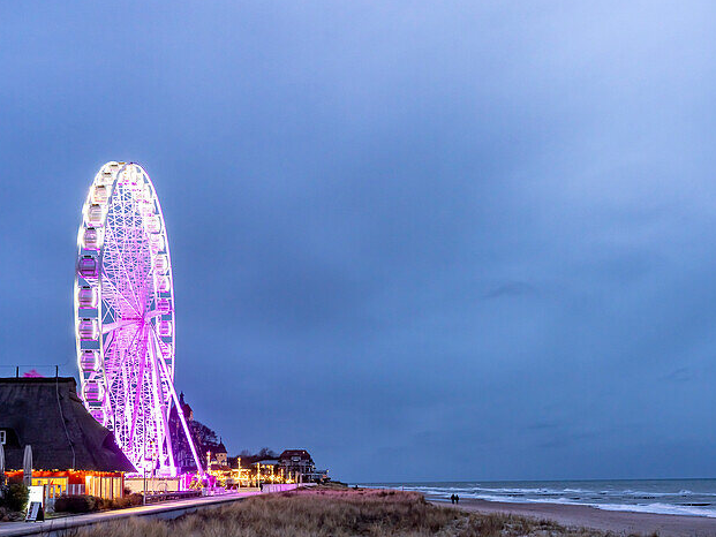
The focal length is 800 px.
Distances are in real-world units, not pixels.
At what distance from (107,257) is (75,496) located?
1253 cm

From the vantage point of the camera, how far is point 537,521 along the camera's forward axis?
26.7m

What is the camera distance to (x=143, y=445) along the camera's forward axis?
46.0m

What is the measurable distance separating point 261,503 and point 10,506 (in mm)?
11930

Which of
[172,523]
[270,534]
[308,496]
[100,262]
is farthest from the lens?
[308,496]

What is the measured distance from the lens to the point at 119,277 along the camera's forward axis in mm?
40612

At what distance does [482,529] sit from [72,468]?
853 inches

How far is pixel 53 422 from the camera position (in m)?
38.0

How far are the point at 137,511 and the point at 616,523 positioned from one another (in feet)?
63.0

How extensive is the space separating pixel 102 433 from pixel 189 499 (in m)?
6.34

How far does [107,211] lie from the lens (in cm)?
3936

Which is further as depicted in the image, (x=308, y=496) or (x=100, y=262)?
(x=308, y=496)

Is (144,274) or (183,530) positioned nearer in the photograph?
(183,530)

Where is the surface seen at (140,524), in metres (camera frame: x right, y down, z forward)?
(-5.27, 6.27, 19.79)

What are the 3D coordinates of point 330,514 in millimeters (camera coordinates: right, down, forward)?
(-951, 8779, 28379)

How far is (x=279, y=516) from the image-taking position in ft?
86.7

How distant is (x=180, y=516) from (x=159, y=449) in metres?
20.7

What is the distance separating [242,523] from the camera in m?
23.1

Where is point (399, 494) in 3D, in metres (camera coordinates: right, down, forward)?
(3.37, 18.12, 63.27)

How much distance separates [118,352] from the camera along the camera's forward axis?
138ft

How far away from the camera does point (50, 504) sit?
28.2m

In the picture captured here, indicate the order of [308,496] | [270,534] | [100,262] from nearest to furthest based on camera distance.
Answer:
[270,534], [100,262], [308,496]
